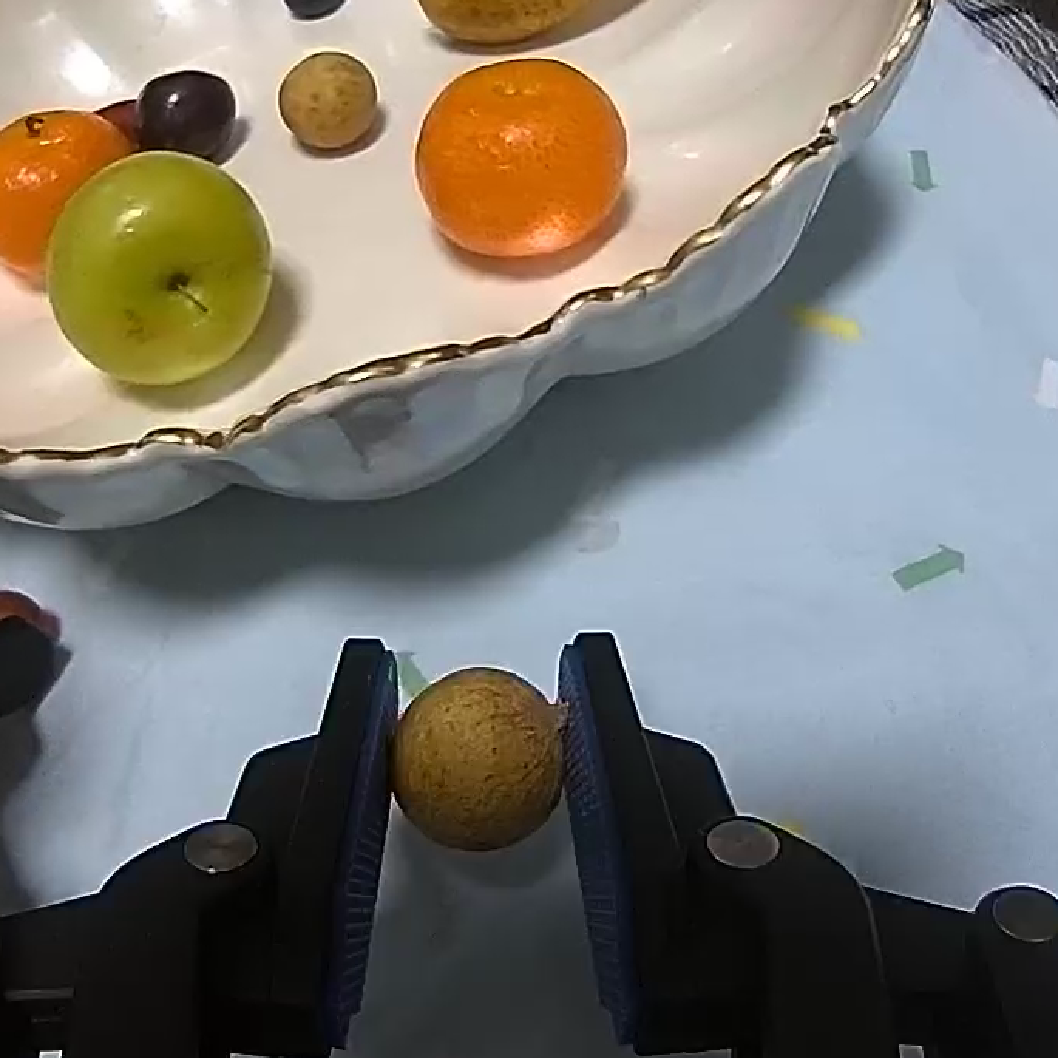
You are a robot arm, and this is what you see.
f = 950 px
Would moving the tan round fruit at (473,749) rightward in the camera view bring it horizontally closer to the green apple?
no
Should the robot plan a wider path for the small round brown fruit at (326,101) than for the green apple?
no
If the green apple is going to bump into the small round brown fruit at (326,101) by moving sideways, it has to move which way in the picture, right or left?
right
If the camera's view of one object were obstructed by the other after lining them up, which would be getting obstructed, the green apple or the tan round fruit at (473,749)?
the green apple
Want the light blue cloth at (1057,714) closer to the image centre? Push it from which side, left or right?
right
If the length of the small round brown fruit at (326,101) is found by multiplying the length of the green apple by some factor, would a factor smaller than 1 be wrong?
no
